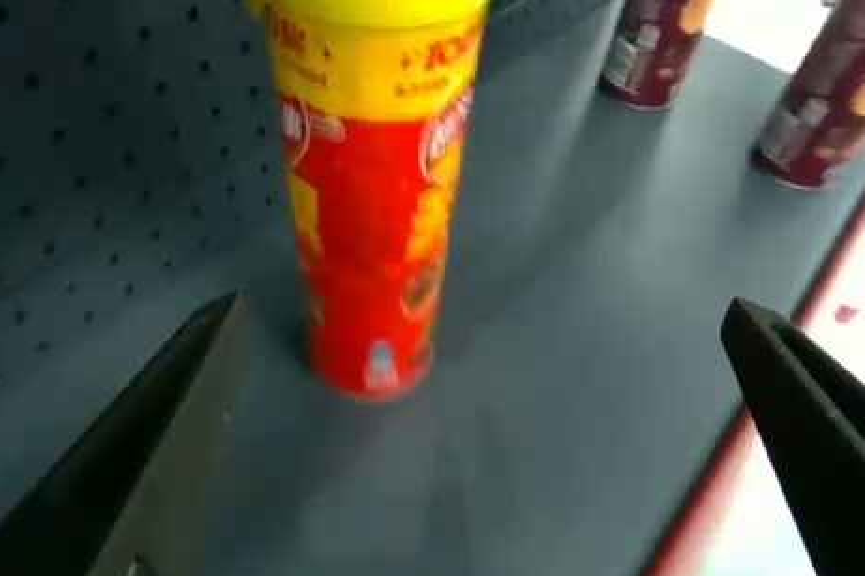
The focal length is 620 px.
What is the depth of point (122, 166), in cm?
28.3
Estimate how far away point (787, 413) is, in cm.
10.3
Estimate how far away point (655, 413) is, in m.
0.327
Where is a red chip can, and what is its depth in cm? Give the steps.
Location: (659, 30)
Opposite edges: (616, 33), (689, 57)
Apparent size = √((689 - 616)² + (57 - 33)²) = 77 px
True size ≈ 5.8 cm
Depth = focal length × true size / apparent size = 620 × 5.8 / 77 = 46.7 cm
